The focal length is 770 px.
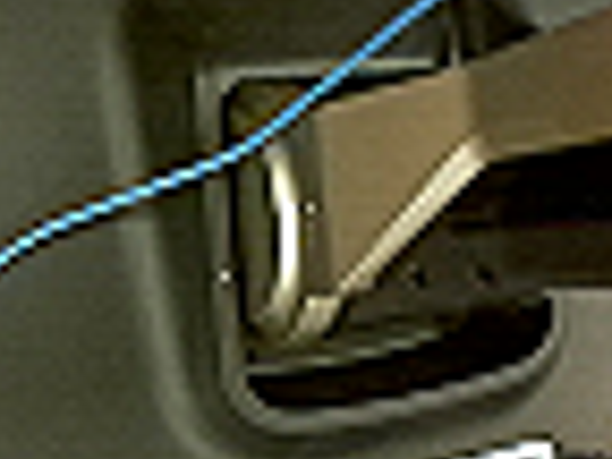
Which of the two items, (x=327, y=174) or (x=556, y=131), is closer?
(x=556, y=131)

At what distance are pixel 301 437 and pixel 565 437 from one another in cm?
19.0

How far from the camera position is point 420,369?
43.5 centimetres

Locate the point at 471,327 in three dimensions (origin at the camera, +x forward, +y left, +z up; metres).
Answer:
(0.481, -0.103, -0.061)

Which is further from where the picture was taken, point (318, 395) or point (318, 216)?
point (318, 395)

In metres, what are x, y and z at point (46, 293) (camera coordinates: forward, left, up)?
(0.352, 0.120, -0.030)

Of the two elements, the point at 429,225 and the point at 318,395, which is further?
the point at 318,395

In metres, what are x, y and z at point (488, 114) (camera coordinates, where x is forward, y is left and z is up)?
(0.233, -0.054, 0.034)

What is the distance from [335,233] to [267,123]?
0.065m

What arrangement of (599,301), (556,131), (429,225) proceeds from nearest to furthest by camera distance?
(556,131)
(429,225)
(599,301)

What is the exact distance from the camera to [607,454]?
1.651ft

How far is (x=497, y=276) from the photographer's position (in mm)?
252

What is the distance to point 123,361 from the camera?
1.194 ft

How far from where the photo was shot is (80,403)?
357 mm

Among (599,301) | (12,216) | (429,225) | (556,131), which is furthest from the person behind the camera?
(599,301)

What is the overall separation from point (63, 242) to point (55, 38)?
9.5 centimetres

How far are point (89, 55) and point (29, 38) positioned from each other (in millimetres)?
27

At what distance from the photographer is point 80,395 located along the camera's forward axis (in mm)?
357

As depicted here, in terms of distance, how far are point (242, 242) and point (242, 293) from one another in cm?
2.4

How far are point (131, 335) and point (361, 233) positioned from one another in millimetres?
143

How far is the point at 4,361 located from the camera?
0.345 m

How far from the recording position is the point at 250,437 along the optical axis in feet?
1.279

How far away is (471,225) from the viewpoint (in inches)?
10.19
